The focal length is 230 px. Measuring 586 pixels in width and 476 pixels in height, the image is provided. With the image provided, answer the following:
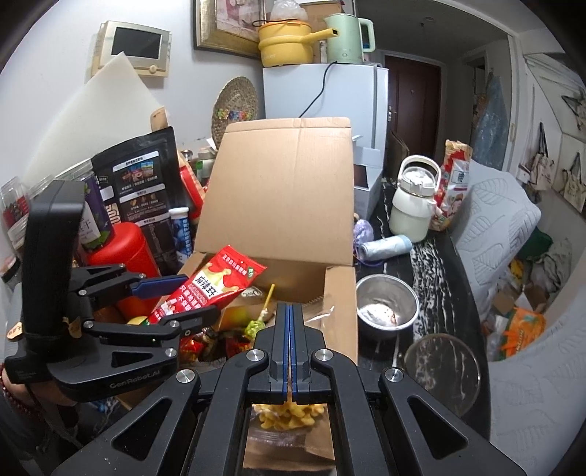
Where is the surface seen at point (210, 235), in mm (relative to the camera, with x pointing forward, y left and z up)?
(321, 116, 22)

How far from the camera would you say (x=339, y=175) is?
312 millimetres

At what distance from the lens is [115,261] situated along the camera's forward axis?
9.23 inches

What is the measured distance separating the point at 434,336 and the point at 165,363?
219 millimetres

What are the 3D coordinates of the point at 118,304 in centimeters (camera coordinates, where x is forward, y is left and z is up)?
(27.1, 26.7, -8.6)

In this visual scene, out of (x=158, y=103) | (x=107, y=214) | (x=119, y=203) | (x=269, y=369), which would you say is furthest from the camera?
(x=158, y=103)

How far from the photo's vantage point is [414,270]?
1.301 ft

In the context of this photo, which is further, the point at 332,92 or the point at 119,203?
the point at 332,92

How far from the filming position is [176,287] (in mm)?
191

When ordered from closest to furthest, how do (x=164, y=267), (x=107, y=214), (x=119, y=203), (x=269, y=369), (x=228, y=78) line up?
1. (x=269, y=369)
2. (x=107, y=214)
3. (x=119, y=203)
4. (x=164, y=267)
5. (x=228, y=78)

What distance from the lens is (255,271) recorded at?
197 mm

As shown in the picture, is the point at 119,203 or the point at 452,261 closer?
the point at 119,203

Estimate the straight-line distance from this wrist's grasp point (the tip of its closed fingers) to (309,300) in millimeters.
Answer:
217

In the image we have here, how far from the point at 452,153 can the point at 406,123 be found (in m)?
3.353

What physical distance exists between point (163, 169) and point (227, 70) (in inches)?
25.83

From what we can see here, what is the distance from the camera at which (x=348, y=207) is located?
0.300m

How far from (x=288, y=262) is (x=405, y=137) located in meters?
3.706

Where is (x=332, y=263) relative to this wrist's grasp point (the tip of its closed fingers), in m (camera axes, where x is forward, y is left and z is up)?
(0.160, -0.055, 0.019)

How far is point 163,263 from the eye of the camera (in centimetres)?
35.9

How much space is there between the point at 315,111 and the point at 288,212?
69.3cm

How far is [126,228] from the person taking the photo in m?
0.267

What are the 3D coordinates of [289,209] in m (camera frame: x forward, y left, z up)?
(0.312, -0.001, 0.056)

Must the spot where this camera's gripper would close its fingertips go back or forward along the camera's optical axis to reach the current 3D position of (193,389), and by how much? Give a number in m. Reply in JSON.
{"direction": "back", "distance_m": 0.076}

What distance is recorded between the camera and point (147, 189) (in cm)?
29.9

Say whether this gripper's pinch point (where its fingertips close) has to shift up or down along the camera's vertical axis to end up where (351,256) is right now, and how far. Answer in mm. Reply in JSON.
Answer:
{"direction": "up", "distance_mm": 28}

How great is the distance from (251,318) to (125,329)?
18.7cm

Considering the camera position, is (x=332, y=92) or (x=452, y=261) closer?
(x=452, y=261)
